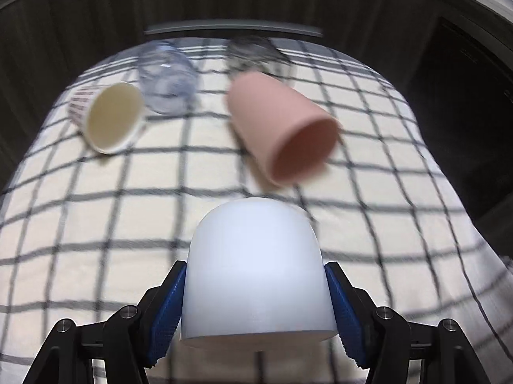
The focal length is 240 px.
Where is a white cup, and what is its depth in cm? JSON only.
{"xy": [257, 271], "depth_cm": 8.1}
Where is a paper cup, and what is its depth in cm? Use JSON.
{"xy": [112, 121], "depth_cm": 20.2}
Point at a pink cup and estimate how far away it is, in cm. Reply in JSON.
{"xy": [283, 130], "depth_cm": 16.1}
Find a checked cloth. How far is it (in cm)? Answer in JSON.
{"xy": [63, 252], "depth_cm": 15.8}
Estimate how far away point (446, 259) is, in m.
0.183
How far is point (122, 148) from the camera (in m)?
0.221
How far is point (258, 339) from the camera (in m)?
0.080
